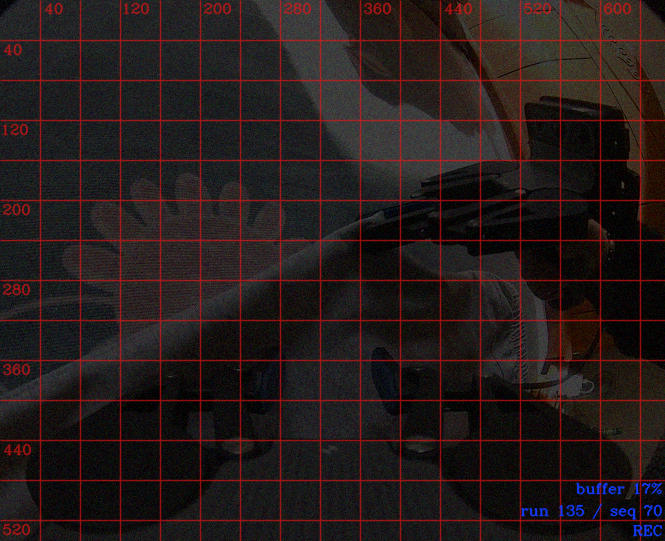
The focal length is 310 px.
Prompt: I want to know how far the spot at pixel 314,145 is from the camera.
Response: Measured from the camera, the spot at pixel 314,145 is 23.4 cm away.

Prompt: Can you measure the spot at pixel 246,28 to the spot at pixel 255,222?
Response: The real-world distance between the spot at pixel 246,28 and the spot at pixel 255,222 is approximately 19.5 cm.

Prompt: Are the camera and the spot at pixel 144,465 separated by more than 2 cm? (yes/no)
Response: yes

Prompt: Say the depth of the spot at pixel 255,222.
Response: The spot at pixel 255,222 has a depth from the camera of 18.6 cm.

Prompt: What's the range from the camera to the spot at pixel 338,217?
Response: Looking through the camera, the spot at pixel 338,217 is about 23.7 cm away.

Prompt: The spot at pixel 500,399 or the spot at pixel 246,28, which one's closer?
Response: Comparing how far the spot at pixel 246,28 and the spot at pixel 500,399 are from the camera, the nearer is the spot at pixel 500,399.

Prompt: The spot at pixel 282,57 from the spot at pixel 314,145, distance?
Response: The segment joining the spot at pixel 282,57 and the spot at pixel 314,145 has a length of 10.0 cm.

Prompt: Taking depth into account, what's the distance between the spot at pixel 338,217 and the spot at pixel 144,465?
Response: A string stretched from the spot at pixel 338,217 to the spot at pixel 144,465 would measure 21.5 cm.

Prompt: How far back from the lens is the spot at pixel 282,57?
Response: The camera's distance to the spot at pixel 282,57 comes out to 22.7 cm.

